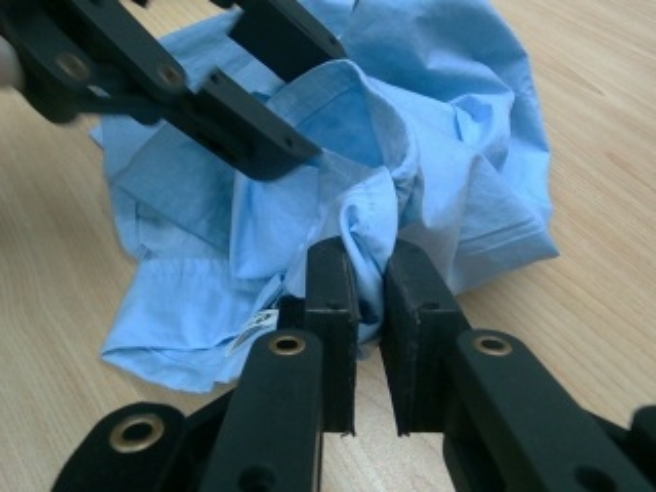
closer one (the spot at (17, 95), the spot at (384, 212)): the spot at (384, 212)
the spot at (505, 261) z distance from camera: 0.17 m
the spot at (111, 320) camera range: 0.18 m
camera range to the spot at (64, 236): 0.21 m
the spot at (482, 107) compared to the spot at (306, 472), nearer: the spot at (306, 472)
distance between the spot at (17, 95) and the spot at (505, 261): 0.28 m
